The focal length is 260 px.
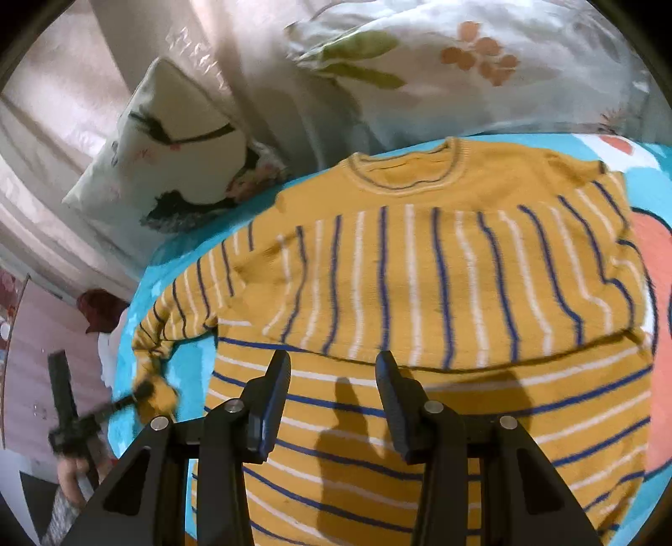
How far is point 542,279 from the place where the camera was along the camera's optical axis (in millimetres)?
126

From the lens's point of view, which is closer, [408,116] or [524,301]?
[524,301]

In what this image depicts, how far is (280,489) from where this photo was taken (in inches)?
5.85

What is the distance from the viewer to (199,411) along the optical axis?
0.775 ft

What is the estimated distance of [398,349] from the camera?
0.157 metres

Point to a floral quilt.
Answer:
(462, 63)

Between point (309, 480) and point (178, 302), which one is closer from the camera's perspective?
point (309, 480)

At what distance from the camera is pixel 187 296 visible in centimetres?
28.8

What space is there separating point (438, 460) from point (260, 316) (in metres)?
0.203

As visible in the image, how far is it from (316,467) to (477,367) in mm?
126

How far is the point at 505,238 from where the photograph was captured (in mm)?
148

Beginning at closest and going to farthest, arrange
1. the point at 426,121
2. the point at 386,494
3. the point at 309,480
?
the point at 386,494 → the point at 309,480 → the point at 426,121

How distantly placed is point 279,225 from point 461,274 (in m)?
0.194

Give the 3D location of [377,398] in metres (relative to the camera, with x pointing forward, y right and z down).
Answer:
(0.159, 0.030, 0.074)

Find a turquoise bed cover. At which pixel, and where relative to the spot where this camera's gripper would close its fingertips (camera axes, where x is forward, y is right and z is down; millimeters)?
(184, 361), offset (155, -191, 58)

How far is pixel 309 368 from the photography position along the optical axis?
0.193 meters

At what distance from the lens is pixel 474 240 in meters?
0.159

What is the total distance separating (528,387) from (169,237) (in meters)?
0.585

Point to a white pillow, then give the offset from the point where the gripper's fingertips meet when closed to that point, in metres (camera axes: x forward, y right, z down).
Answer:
(168, 138), offset (0.081, -0.185, -0.204)

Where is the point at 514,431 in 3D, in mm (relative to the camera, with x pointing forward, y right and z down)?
(56, 57, 44)
